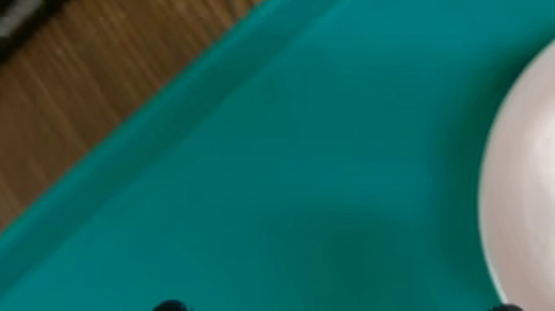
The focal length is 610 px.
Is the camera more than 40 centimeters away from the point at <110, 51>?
no

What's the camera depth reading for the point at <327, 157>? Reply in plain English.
The point at <327, 157> has a depth from the camera of 23.2 centimeters.

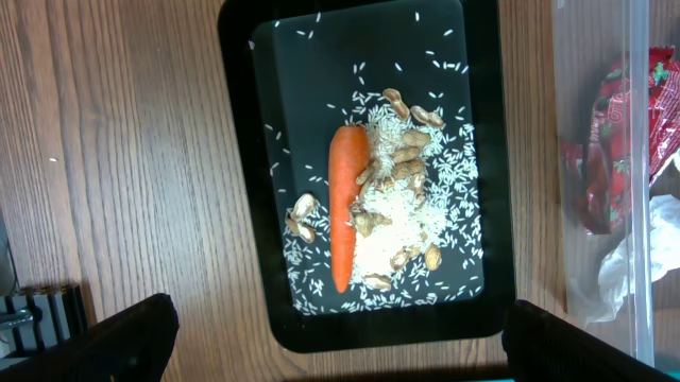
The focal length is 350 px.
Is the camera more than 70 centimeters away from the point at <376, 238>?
no

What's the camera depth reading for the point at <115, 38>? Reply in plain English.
The point at <115, 38> has a depth from the camera of 27.9 centimeters.

